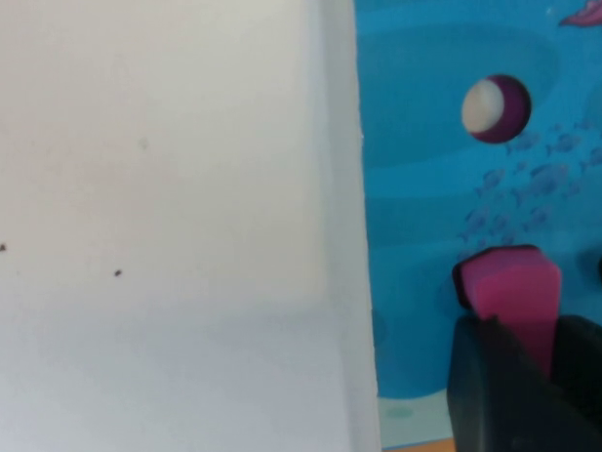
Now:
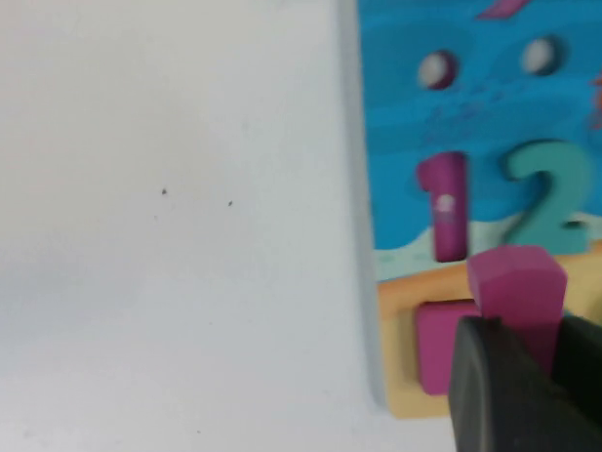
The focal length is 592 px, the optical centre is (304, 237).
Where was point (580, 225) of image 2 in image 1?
out of view
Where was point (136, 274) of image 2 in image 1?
out of view
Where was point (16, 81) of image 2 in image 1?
out of view
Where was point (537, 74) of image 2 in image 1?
out of view
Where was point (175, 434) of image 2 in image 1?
out of view
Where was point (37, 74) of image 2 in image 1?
out of view
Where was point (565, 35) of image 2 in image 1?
out of view
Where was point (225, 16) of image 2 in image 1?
out of view
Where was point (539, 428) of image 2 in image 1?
on the gripper
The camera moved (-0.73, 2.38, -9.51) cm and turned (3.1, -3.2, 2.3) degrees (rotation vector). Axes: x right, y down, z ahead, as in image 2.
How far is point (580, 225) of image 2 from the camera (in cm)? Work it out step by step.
Match in image 1: out of view, so can't triangulate
Depth ≈ 20.5 cm
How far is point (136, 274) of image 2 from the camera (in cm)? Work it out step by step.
Match in image 1: out of view, so can't triangulate
Depth ≈ 23.5 cm
